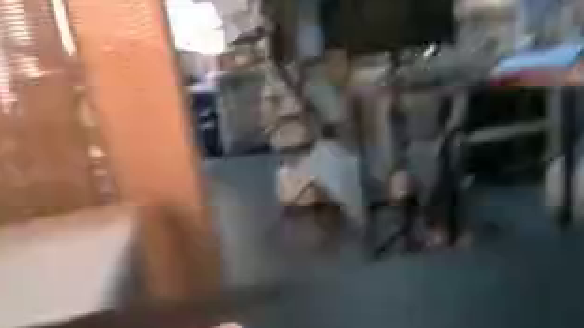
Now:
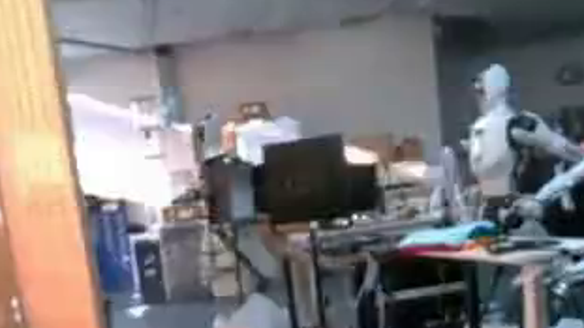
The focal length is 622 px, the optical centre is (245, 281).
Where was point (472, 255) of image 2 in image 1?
[581, 78]
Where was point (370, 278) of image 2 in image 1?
[457, 112]
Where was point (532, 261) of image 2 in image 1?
out of view
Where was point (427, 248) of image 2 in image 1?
[527, 73]
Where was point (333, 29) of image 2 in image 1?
out of view
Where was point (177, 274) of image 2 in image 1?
[236, 125]
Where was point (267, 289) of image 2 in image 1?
[335, 134]
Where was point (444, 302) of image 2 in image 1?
[522, 144]
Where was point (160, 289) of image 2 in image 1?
[217, 142]
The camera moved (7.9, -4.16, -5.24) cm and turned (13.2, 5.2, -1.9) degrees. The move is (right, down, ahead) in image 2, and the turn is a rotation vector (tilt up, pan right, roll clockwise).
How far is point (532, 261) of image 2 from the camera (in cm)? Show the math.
Same point in image 1: out of view, so can't triangulate
Depth ≈ 175.6 cm
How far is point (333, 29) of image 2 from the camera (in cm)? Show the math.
Same point in image 1: out of view, so can't triangulate
Depth ≈ 683.9 cm
